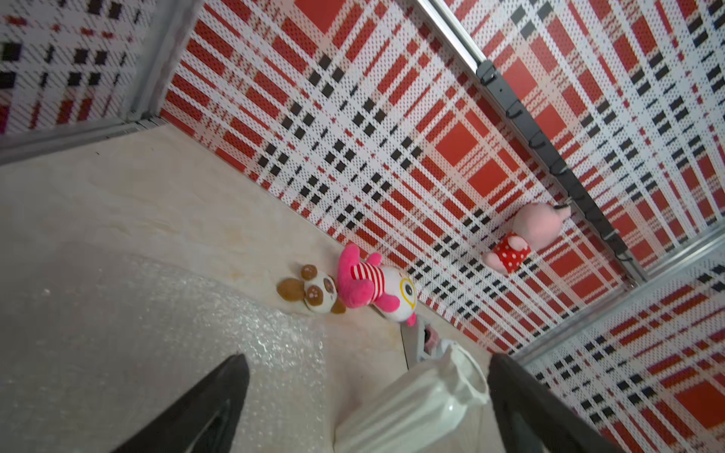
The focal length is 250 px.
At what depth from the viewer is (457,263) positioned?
28.63 inches

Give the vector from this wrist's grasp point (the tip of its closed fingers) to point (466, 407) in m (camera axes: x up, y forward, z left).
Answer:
(-0.109, 0.141, -0.094)

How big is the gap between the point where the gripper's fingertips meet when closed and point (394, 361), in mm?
419

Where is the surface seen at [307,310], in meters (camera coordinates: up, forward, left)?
(-0.129, 0.407, 0.092)

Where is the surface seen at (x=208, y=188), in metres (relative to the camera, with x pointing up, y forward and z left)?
(0.059, 0.445, 0.274)

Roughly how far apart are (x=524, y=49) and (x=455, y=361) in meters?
0.53

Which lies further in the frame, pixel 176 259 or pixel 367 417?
pixel 176 259

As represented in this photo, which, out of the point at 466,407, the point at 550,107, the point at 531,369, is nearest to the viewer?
the point at 466,407

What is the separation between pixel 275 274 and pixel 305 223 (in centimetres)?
18.6

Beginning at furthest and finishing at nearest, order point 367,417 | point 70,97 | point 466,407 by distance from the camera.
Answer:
1. point 70,97
2. point 367,417
3. point 466,407

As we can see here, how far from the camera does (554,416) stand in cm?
6.4

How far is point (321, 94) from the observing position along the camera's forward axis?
522mm

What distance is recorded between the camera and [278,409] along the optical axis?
28.2cm

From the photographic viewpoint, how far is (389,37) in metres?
0.48

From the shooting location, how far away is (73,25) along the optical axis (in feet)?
1.01

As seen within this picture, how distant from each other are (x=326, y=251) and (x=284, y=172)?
20.0 centimetres

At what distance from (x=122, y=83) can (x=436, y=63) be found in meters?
0.55

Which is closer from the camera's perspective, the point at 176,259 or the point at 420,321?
the point at 176,259

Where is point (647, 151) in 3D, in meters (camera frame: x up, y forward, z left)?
(0.150, 0.559, -0.622)

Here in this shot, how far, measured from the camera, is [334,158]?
584 millimetres

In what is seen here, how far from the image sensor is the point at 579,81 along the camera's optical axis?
0.49 metres

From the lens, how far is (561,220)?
54.3 cm

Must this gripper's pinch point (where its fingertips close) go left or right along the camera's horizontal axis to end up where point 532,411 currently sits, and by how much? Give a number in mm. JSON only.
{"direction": "right", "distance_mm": 46}

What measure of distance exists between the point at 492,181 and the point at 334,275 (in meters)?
0.42

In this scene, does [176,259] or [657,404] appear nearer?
[176,259]

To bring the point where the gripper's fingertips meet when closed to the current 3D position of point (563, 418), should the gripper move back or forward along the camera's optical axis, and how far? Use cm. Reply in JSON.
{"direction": "back", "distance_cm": 3.2}

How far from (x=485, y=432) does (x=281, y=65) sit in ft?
2.59
